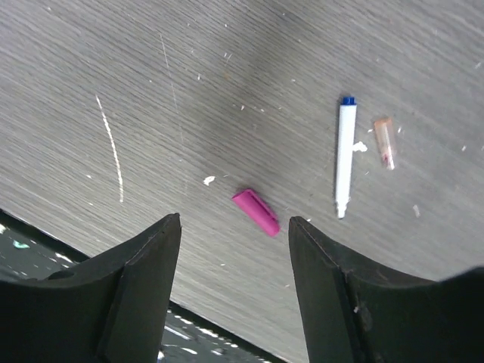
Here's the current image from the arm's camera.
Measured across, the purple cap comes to 1.4 cm.
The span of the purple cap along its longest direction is 4.1 cm.
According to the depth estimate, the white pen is 18.6 cm from the camera.
